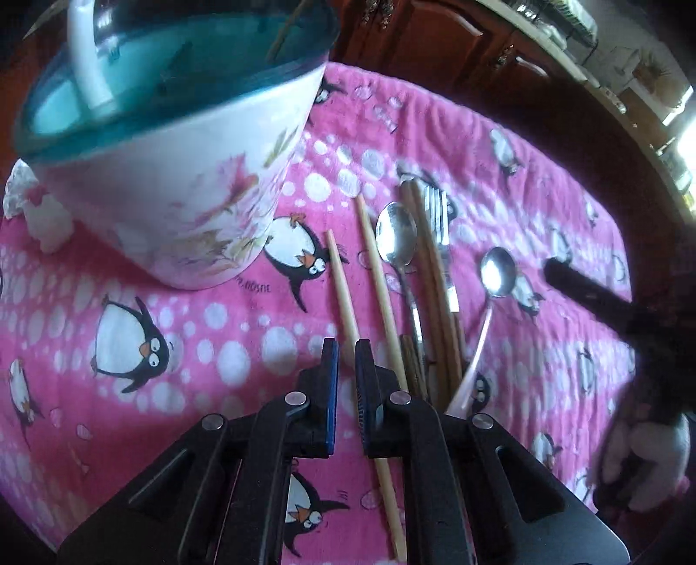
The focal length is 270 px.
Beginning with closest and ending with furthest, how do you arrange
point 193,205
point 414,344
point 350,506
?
point 193,205 → point 350,506 → point 414,344

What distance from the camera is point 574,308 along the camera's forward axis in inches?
8.26

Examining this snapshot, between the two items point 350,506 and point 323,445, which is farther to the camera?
point 350,506

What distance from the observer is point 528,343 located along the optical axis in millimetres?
172

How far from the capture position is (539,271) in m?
0.21

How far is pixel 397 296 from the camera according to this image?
0.518 feet

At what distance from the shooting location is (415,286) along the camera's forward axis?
0.536ft

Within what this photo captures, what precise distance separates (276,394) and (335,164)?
155mm

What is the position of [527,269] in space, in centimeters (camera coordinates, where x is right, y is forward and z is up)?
(16.8, 20.4, 1.3)

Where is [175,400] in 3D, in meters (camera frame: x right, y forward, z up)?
(-0.082, 0.102, -0.056)

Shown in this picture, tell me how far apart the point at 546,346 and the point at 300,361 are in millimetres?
200

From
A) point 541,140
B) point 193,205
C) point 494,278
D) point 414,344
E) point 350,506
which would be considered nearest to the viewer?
point 193,205

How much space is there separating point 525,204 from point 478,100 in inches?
30.39

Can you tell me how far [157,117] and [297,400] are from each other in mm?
84

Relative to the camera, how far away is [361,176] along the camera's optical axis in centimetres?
18.5

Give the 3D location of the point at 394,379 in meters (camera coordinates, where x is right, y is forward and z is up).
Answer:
(0.018, 0.093, -0.035)

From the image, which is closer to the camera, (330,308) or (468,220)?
(330,308)

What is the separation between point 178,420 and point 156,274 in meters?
0.07

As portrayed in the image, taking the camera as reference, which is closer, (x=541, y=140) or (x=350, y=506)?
(x=350, y=506)

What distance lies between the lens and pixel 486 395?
14.6 cm

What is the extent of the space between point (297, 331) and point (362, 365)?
0.05m

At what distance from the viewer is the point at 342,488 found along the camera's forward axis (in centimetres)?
10.6

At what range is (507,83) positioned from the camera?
587mm
